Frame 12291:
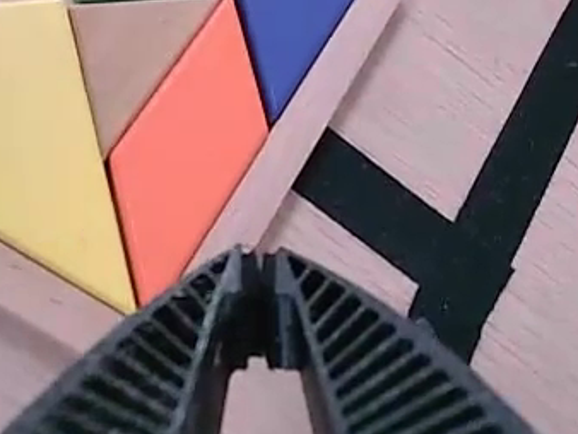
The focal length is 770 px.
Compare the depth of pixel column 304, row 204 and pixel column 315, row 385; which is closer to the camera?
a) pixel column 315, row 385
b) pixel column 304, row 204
a

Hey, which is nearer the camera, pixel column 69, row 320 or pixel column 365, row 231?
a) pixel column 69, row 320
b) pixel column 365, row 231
a

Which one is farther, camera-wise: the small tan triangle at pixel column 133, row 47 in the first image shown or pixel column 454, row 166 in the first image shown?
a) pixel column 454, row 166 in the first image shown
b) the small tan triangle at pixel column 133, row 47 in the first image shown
a

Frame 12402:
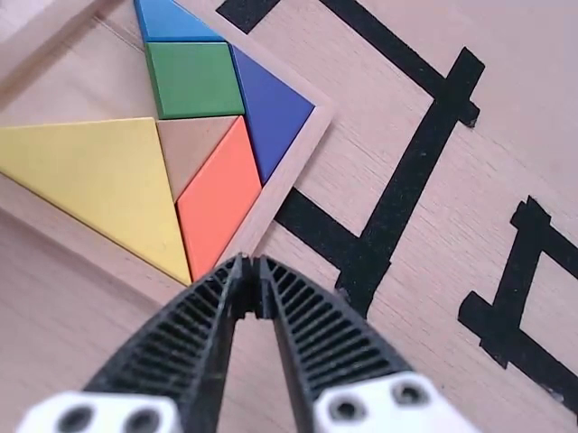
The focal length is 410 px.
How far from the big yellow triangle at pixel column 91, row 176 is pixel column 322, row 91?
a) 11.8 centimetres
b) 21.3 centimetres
a

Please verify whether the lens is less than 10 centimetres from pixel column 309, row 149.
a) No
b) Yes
a

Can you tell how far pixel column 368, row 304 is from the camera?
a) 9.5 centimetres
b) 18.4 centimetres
b

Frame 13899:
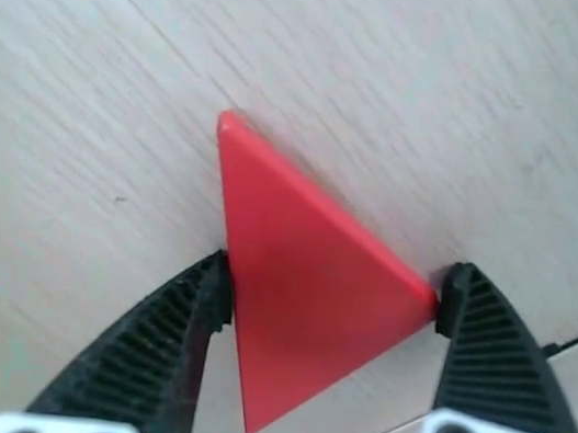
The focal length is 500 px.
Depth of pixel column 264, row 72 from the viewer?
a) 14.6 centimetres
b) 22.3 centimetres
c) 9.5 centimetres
c

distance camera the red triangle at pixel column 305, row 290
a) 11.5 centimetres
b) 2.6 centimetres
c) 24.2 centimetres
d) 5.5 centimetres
a

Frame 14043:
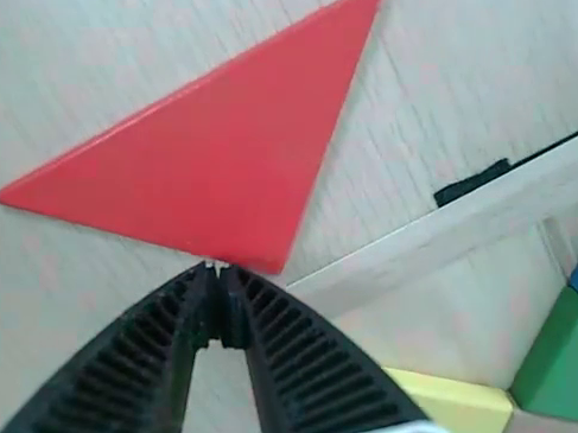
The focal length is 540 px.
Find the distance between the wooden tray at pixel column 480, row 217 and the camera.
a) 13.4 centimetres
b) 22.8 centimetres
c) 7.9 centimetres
a

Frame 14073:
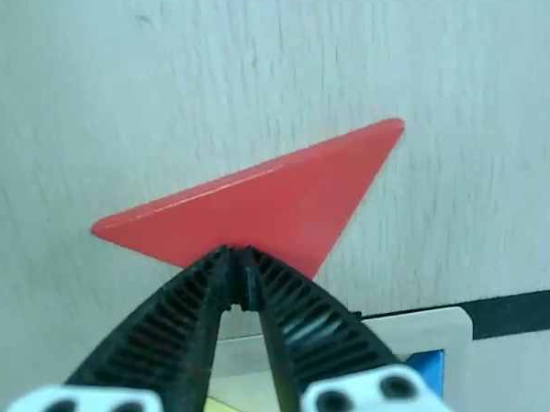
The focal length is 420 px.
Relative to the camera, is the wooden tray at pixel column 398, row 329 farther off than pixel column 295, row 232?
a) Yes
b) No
a

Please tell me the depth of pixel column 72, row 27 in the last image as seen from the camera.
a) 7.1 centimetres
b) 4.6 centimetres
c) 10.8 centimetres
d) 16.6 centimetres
c

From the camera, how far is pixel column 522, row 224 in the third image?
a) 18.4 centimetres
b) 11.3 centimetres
b

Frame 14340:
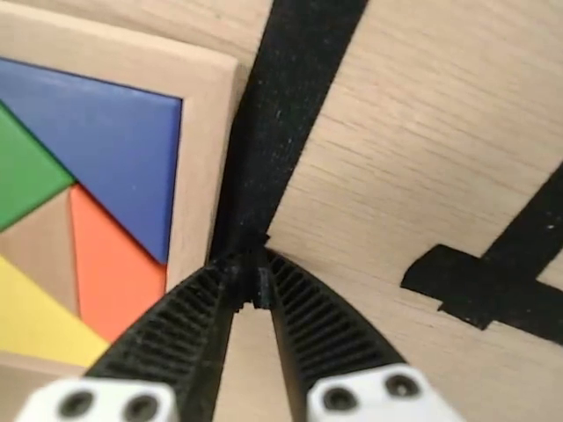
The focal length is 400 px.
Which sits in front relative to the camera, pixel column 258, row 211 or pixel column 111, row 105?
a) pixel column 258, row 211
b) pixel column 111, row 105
b

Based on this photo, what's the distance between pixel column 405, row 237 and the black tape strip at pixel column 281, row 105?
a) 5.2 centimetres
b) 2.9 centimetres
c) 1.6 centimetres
a

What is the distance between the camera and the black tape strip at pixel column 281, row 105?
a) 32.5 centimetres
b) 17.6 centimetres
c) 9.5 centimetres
c

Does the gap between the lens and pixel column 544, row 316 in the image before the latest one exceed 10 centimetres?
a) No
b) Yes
b

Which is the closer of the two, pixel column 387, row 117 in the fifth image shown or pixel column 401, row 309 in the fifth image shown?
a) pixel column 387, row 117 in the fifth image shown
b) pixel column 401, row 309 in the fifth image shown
a

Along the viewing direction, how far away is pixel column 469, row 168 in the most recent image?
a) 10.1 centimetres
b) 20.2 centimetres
a

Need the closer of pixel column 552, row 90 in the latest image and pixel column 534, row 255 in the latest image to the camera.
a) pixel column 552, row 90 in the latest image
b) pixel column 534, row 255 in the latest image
a

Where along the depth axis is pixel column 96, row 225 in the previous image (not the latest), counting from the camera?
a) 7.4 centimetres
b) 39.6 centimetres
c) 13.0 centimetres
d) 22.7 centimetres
c

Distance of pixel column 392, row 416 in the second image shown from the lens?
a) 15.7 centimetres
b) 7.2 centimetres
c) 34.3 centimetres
b

